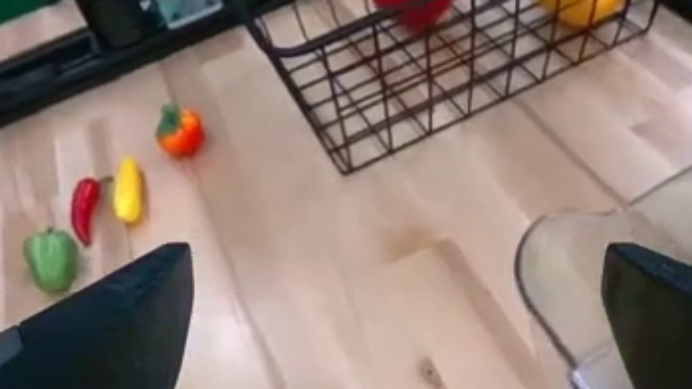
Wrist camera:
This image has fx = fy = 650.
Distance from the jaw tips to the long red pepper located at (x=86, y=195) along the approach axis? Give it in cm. 30.7cm.
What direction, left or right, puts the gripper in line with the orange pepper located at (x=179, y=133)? Left.
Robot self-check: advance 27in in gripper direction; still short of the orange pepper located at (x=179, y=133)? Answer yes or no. No.
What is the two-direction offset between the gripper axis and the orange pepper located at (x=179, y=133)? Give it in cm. 13.2cm to the left, 7.6cm down.
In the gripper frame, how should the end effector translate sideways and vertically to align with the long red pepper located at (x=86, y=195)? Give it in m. 0.194m to the left, 0.114m down.
